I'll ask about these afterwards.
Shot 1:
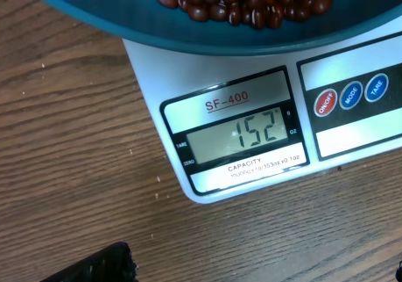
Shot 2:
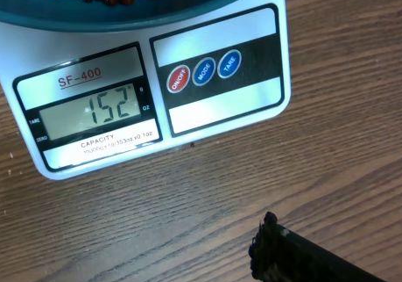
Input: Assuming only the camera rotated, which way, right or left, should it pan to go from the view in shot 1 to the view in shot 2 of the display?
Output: Right
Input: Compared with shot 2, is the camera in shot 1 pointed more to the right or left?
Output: Left
